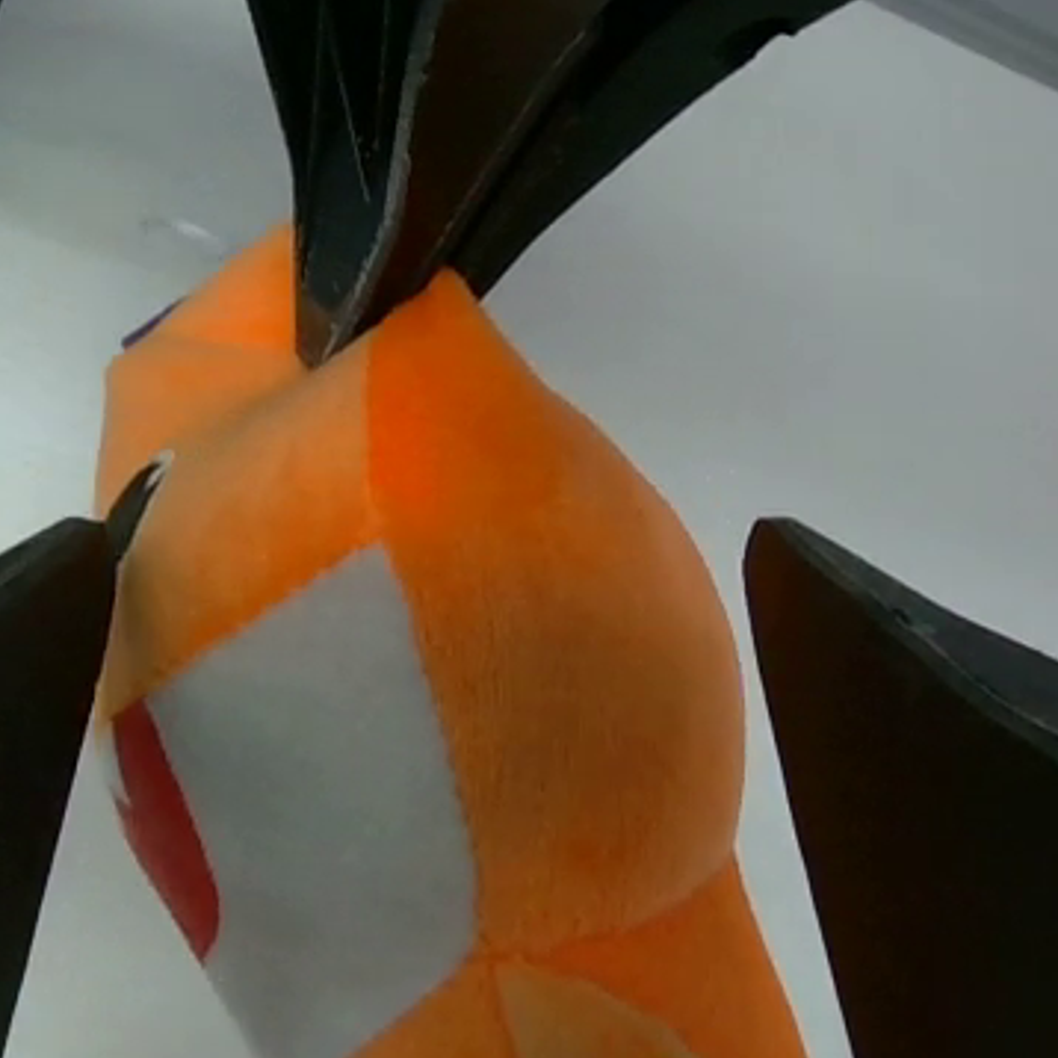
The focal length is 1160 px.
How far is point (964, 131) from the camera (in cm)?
60.5
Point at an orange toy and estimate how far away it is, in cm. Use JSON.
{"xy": [418, 728], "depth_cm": 12.0}
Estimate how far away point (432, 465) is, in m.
0.126
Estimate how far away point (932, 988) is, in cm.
9.3
